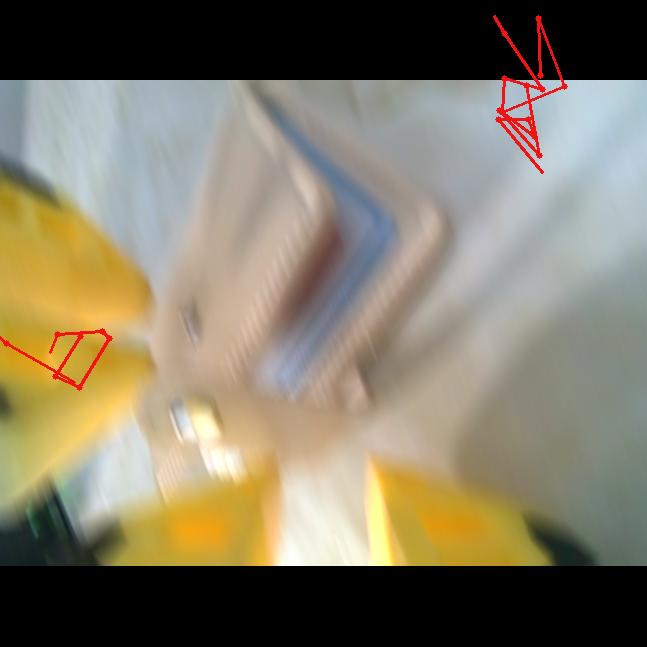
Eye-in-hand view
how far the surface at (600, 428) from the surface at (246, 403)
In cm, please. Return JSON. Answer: {"answer_cm": 6.4}
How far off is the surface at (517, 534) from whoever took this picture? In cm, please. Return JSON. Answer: {"answer_cm": 6.1}
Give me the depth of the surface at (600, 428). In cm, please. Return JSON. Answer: {"answer_cm": 6.7}
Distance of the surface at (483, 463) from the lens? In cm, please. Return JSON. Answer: {"answer_cm": 8.1}
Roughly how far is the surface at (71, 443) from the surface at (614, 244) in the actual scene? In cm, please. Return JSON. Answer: {"answer_cm": 10.9}
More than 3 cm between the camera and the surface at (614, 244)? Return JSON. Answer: {"answer": true}
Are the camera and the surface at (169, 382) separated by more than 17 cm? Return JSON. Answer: {"answer": false}
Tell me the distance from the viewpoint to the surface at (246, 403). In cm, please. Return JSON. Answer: {"answer_cm": 8.4}
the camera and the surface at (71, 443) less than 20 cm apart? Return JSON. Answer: {"answer": true}
